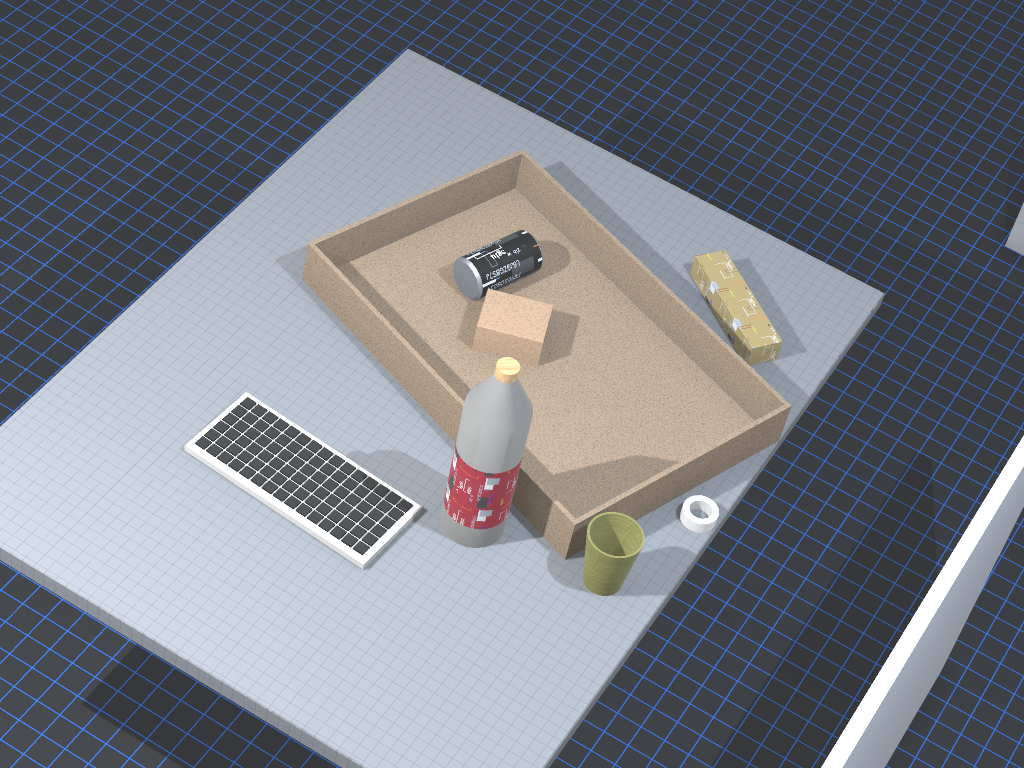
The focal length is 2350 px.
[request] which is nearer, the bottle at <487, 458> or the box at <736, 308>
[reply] In the comparison between the bottle at <487, 458> and the box at <736, 308>, the closer to the camera is the bottle.
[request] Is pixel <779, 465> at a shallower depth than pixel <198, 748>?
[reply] no
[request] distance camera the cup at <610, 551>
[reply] From the viewpoint of this photo, the cup at <610, 551> is 3.11 m away.
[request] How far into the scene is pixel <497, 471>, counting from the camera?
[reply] The camera sees pixel <497, 471> at a depth of 3.00 m.
